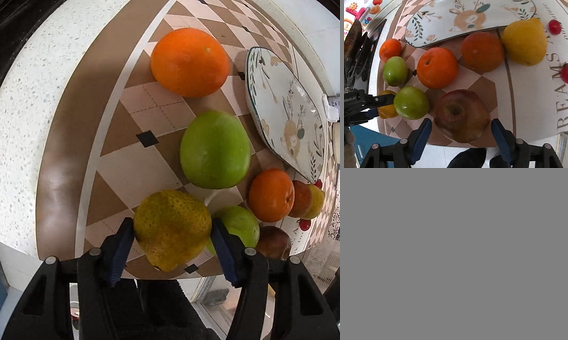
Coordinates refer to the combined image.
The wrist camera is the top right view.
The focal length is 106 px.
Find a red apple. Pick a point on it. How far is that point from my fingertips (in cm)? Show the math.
Where the fingertips would meet: pixel (461, 121), depth ≈ 12.9 cm
Red apple: pixel (461, 115), depth ≈ 9.6 cm
Forward = object depth − fingertip depth = 9.6 − 12.9 = -3.3 cm
Right of the fingertips ≈ 0.0 cm
Down from the fingertips ≈ -1.5 cm
Distance = √(forward² + right² + down²) = √((-3.3)² + 0.0² + (-1.5)²) = 3.6 cm
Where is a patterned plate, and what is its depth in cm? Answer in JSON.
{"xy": [466, 12], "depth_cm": 16.9}
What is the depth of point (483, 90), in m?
0.150
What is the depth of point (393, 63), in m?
0.161
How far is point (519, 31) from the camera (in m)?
0.089
